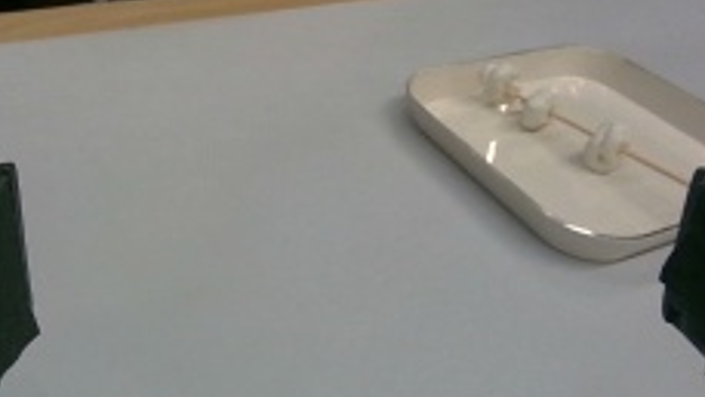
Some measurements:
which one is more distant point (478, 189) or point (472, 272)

Point (478, 189).

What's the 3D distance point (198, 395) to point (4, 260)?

0.147 meters.

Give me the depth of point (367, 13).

0.472 meters.

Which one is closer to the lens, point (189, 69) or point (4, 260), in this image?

Point (4, 260).

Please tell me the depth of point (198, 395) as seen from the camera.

0.211 meters.

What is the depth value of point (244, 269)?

0.257 meters.

